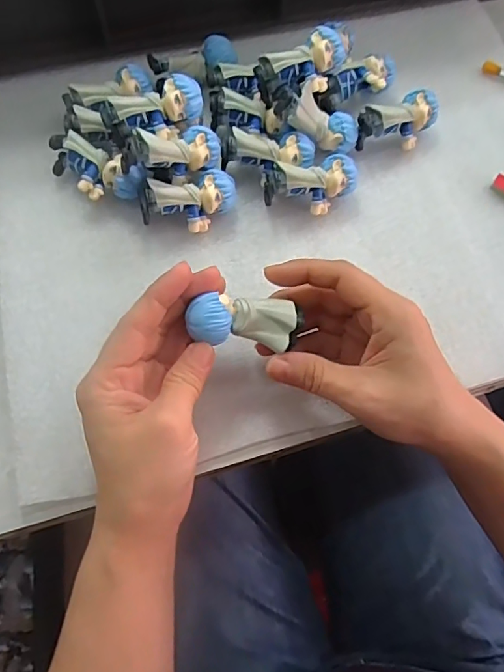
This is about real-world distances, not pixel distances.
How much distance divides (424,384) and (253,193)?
18.0cm

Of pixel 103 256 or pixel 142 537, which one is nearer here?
pixel 142 537

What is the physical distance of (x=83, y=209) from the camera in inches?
13.39

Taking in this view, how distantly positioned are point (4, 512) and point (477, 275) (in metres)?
0.321

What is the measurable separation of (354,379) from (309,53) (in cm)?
22.3

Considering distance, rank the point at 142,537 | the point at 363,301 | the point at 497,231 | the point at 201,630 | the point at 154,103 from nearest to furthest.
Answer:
1. the point at 142,537
2. the point at 363,301
3. the point at 154,103
4. the point at 497,231
5. the point at 201,630

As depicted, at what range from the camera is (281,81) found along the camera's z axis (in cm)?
33.9

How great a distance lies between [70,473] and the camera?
27.5cm

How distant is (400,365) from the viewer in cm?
25.1

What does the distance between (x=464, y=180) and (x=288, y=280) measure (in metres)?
0.180

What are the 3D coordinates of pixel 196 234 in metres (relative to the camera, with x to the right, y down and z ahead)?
(-0.037, -0.068, 0.337)

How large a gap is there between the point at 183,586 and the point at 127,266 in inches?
10.30

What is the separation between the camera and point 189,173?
0.330 meters

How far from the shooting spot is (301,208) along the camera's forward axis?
13.70 inches

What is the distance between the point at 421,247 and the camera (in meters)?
0.341

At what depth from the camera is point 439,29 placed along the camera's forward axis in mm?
401

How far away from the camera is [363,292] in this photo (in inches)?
10.07

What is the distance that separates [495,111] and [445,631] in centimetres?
41.3

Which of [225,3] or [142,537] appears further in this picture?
[225,3]

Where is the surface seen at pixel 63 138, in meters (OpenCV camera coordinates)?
(-0.123, -0.129, 0.328)

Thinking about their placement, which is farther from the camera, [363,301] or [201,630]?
[201,630]

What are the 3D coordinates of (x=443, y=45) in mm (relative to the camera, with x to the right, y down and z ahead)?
(151, -229, 397)

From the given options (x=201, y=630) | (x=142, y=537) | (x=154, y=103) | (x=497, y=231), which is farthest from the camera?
(x=201, y=630)
